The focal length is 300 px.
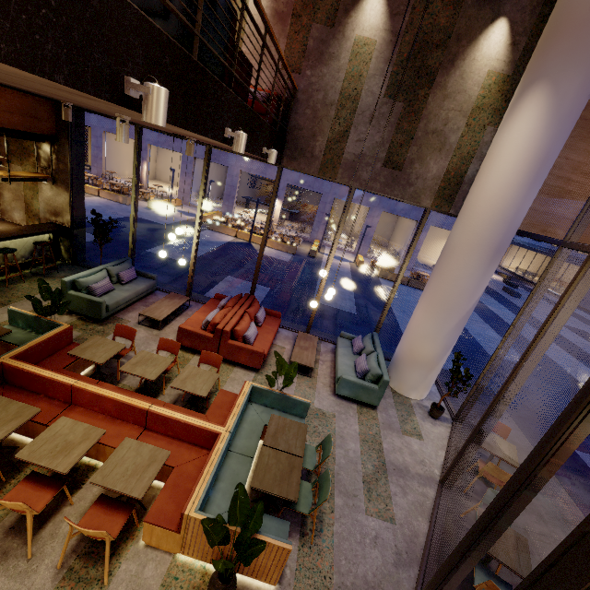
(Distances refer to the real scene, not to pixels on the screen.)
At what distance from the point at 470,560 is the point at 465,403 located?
4.52 m

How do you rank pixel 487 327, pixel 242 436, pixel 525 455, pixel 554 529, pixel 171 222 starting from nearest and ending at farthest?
pixel 242 436 < pixel 554 529 < pixel 525 455 < pixel 487 327 < pixel 171 222

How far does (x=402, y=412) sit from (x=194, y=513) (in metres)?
5.34

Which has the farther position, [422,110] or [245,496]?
[422,110]

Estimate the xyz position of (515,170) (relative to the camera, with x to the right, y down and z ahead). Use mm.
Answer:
(4260, -2410, 5691)

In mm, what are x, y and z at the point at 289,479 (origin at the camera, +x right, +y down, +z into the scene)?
(-69, 2503, 3994)

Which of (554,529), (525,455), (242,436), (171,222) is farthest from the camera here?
(171,222)

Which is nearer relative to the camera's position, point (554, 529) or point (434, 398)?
point (554, 529)

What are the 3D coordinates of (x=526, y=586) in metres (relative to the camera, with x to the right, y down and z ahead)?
(1.87, 2.35, 2.38)

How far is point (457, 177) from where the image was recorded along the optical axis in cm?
723

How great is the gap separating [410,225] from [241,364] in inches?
900

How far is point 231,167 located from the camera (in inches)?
949

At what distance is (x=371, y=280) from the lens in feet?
61.9

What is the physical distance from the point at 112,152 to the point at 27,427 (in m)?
29.1

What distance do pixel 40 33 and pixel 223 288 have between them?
10675mm

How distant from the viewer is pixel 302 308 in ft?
39.9

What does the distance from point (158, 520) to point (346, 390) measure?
14.6ft

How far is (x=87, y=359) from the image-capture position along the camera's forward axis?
5016mm

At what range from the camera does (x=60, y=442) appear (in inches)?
144

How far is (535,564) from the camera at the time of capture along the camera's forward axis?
15.1 feet

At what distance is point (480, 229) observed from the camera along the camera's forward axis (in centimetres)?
617

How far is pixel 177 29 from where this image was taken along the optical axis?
2.71 m

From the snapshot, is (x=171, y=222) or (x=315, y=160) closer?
(x=315, y=160)
